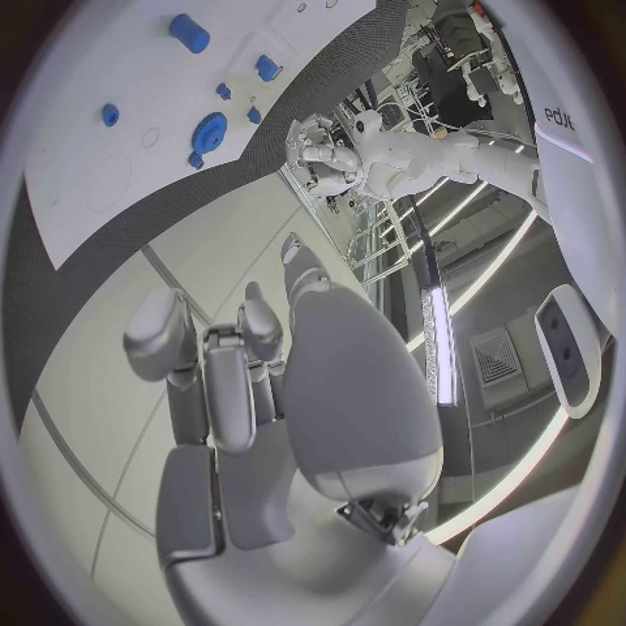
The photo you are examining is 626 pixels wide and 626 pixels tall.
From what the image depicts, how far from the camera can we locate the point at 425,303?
0.608 m

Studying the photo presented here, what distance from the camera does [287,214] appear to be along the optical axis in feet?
4.234

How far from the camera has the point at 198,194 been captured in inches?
13.15

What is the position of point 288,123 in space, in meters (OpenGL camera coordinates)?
(-0.052, 0.422, -0.381)

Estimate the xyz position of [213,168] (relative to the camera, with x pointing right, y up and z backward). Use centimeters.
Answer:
(-20.3, 24.8, -30.0)

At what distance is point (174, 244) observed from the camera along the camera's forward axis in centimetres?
71.0

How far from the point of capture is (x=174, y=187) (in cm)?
23.3

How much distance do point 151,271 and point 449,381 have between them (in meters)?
1.240

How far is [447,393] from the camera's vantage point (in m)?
0.454

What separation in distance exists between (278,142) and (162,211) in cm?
38.6

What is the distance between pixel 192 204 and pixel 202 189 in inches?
1.50

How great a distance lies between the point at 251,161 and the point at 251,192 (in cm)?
76.1

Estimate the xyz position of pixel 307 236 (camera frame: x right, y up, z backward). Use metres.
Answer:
(-0.005, 0.460, -1.284)

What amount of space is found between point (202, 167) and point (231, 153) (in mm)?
77

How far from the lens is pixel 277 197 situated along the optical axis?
122.8 cm

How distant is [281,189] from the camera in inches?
49.24

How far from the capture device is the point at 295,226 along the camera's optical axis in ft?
4.183

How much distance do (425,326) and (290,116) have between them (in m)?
0.706
